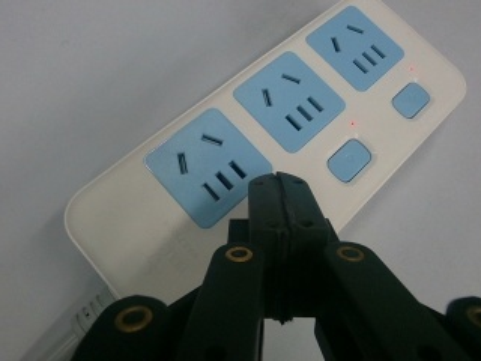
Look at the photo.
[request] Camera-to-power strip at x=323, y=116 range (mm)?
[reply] Roughly 128mm
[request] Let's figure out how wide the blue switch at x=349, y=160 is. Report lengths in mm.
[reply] Roughly 11mm
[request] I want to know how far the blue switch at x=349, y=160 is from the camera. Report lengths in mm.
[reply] Roughly 124mm
